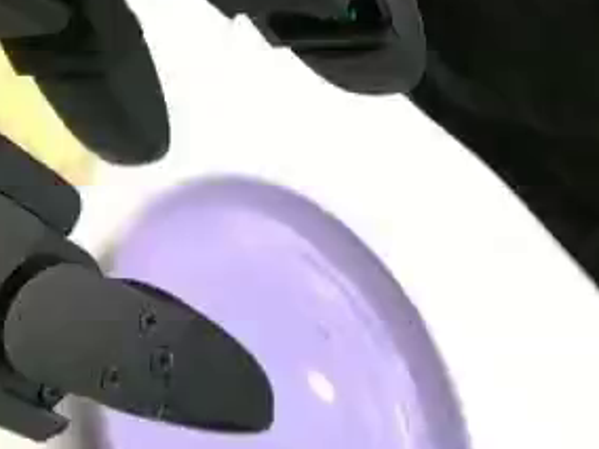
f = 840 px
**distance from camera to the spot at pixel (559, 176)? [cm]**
91.8 cm.

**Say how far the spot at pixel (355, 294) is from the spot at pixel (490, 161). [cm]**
57.0 cm.

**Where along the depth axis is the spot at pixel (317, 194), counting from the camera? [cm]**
44.7 cm.

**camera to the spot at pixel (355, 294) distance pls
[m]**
0.403 m.

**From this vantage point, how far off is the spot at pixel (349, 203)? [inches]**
18.3 in.

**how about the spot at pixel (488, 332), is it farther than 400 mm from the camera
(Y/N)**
Y.

